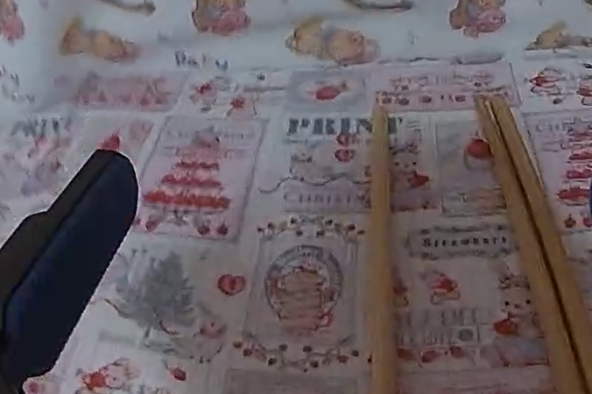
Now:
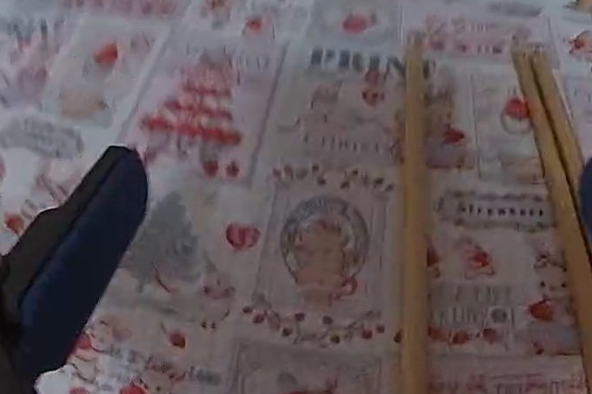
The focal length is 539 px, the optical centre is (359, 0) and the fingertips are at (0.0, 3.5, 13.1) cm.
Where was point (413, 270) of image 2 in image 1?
[381, 297]
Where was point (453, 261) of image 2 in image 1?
[420, 290]
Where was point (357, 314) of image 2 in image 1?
[334, 342]
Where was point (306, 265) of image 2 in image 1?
[287, 304]
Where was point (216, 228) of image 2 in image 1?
[210, 280]
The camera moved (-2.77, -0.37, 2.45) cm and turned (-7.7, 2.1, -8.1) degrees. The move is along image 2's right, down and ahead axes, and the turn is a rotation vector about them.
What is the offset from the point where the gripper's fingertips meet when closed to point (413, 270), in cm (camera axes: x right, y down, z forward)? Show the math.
In image 1: (381, 297)
Lens distortion: too large to triangulate
Depth by eye ≈ 15.1 cm
Right of the camera ≈ 1.7 cm
Down from the camera ≈ 8.3 cm
From the fingertips = (right, down, depth) − fingertips = (1.7, 8.3, 15.1) − (0.0, 3.5, 13.1) = (1.7, 4.8, 2.0) cm
Between the fingers? no
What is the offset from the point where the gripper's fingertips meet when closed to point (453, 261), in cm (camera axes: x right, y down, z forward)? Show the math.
In image 1: (420, 290)
Lens distortion: too large to triangulate
Depth by eye ≈ 15.4 cm
Right of the camera ≈ 3.0 cm
Down from the camera ≈ 8.2 cm
From the fingertips = (right, down, depth) − fingertips = (3.0, 8.2, 15.4) − (0.0, 3.5, 13.1) = (3.0, 4.7, 2.3) cm
Between the fingers? no
